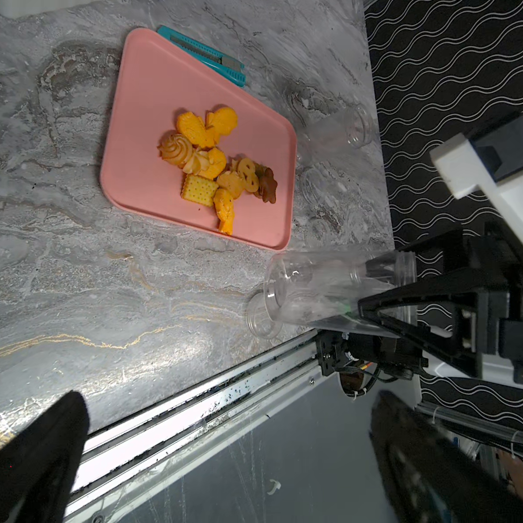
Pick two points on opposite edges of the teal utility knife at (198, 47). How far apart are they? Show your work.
True span ≈ 12.6 cm
Opposite edges: (167, 27), (245, 78)
Span in the image = √((245 − 167)² + (78 − 27)²) = 93 px
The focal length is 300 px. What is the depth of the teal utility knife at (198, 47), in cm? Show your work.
Depth = focal length × true span ÷ span in the image = 300 × 12.6 ÷ 93 = 40.6 cm
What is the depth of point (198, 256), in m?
0.399
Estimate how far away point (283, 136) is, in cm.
51.9
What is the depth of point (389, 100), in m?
0.774
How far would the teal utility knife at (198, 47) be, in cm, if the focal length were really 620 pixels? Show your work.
Depth = focal length × true span ÷ span in the image = 620 × 12.6 ÷ 93 = 84.0 cm
